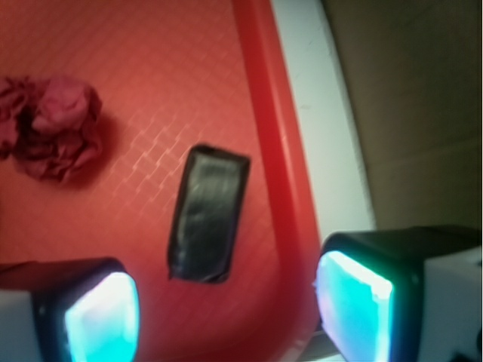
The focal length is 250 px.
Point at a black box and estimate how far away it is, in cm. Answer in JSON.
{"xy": [210, 214], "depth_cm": 8.3}
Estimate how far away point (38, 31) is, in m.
0.120
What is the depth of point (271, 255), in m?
0.125
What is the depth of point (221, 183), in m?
0.084
